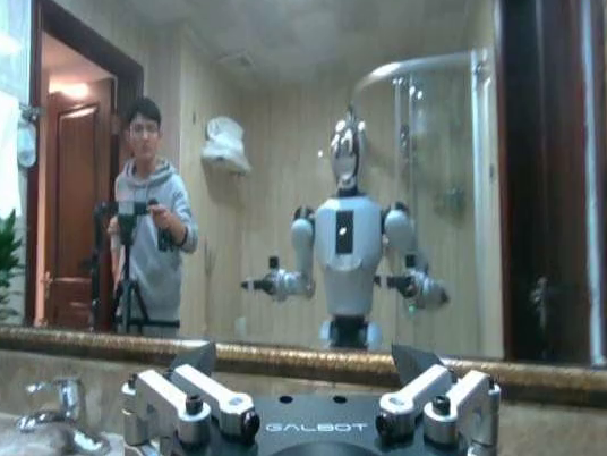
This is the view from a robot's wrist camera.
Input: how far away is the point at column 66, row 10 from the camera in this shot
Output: Looks like 1.81 meters.
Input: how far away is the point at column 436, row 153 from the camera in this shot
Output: Looks like 2.39 meters.
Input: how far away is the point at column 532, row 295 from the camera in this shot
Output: Looks like 1.47 meters.
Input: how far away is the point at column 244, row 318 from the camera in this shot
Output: Looks like 2.97 meters.
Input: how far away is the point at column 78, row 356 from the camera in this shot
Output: Looks like 0.86 meters.
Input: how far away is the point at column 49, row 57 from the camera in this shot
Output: Looks like 1.92 meters.
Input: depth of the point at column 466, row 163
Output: 2.27 meters from the camera.
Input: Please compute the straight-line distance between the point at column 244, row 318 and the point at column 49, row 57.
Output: Estimated: 1.85 meters.
